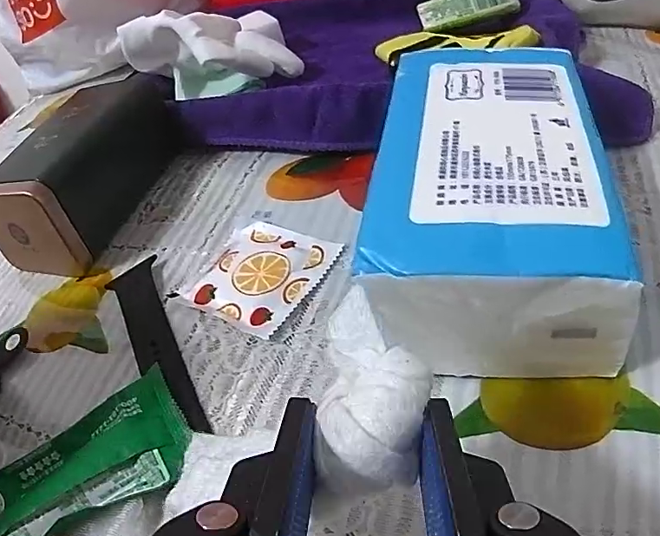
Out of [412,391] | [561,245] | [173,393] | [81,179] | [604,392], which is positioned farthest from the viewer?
[81,179]

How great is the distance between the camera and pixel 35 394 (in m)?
0.227

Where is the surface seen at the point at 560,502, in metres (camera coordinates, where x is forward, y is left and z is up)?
(0.144, -0.071, -0.073)

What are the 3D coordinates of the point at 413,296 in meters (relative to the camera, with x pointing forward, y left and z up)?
(0.158, -0.025, -0.008)

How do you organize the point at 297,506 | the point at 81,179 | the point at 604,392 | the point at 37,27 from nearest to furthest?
the point at 297,506 < the point at 604,392 < the point at 81,179 < the point at 37,27

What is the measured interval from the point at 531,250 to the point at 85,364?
0.663 ft

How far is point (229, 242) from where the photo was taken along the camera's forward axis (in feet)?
0.894

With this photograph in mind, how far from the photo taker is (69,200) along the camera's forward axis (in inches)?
10.40

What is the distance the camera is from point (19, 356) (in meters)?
0.248

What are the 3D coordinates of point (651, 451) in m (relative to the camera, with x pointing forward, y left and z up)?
(0.146, -0.106, -0.061)

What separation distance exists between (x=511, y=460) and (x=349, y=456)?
0.254 feet

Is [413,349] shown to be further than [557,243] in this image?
Yes

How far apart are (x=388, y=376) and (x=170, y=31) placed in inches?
13.26

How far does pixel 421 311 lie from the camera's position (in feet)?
0.534

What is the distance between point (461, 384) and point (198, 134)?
0.791 feet

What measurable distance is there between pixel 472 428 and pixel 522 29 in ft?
0.812

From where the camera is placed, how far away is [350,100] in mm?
287

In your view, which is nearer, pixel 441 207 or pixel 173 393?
pixel 441 207

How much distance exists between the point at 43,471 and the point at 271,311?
0.121 meters

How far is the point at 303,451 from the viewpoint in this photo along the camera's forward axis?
0.332ft

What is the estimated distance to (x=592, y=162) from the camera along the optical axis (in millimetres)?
169

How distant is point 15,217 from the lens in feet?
0.867

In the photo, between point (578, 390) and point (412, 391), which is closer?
point (412, 391)
